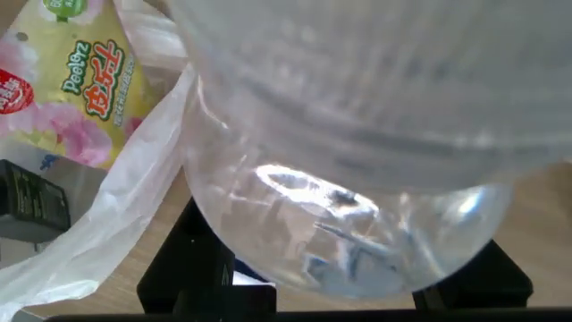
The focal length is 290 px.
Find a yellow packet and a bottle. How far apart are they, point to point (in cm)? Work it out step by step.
Yellow packet: at (78, 99), depth ≈ 26.3 cm
Bottle: at (34, 213), depth ≈ 29.2 cm
Gap in the image plane ≈ 12.7 cm
Depth gap = 29.2 − 26.3 = 2.9 cm
Straight-line distance = √(gap in the image plane² + depth gap²) = √(12.7² + 2.9²) = 13.0 cm
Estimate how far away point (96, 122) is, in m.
0.279
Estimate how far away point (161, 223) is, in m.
0.352
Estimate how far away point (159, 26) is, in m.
0.351
